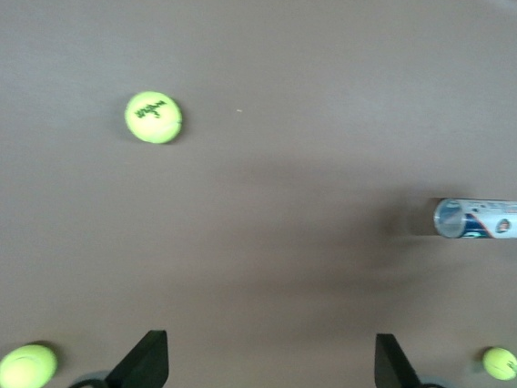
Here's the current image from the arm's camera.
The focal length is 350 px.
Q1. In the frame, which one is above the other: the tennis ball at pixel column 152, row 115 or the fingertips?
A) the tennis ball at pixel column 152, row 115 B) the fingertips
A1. A) the tennis ball at pixel column 152, row 115

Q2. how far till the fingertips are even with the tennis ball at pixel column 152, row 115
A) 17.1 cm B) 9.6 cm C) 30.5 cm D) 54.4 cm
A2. C) 30.5 cm

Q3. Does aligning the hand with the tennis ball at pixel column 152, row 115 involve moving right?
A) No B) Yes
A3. A) No

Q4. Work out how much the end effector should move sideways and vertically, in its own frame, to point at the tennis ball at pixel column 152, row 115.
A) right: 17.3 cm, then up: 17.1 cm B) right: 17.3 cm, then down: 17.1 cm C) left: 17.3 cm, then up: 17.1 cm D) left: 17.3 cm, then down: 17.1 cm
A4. C) left: 17.3 cm, then up: 17.1 cm

